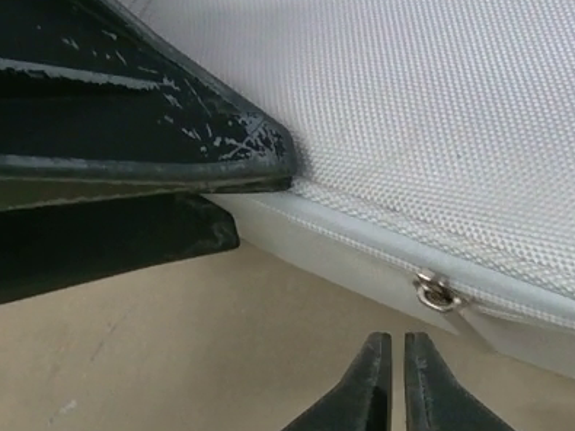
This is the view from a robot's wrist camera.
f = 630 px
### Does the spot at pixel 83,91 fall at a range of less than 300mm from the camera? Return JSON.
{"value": true}

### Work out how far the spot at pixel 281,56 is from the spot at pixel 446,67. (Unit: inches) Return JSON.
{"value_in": 2.0}

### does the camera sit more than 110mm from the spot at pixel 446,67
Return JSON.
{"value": true}

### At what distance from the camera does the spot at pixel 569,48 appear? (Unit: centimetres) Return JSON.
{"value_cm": 15.1}

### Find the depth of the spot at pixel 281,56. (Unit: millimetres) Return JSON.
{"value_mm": 190}

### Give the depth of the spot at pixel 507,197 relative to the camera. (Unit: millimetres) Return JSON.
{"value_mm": 141}

